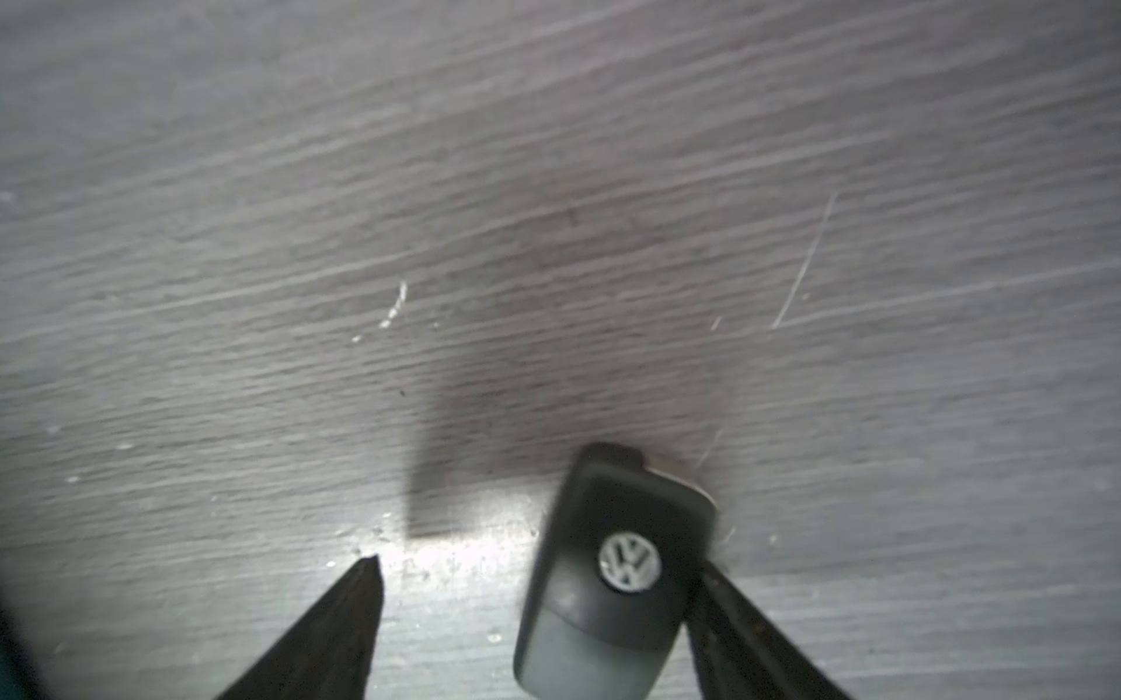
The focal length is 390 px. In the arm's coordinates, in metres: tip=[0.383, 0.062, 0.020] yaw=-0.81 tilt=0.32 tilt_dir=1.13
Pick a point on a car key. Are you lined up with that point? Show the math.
Car key: pixel (628, 533)
Going straight down, the gripper lands at: (550, 548)
Gap right in the picture ≈ 0.018 m
Gap up in the picture ≈ 0.017 m
Picture right, in the arm's axes = (cos(yaw), sin(yaw)) = (cos(-0.81), sin(-0.81)) = (0.689, -0.724)
Picture up, in the arm's axes = (-sin(yaw), cos(yaw)) = (0.724, 0.689)
Move = gap right × picture right + gap up × picture up = 0.018 × (0.689, -0.724) + 0.017 × (0.724, 0.689) = (0.025, -0.001) m
Target = tip + move = (0.383, 0.062) + (0.025, -0.001) = (0.408, 0.061) m
Distance to move = √(0.025² + (-0.001)²) = 0.025 m
Lined up (within 0.02 m)? 0.025 ≥ 0.02, so no
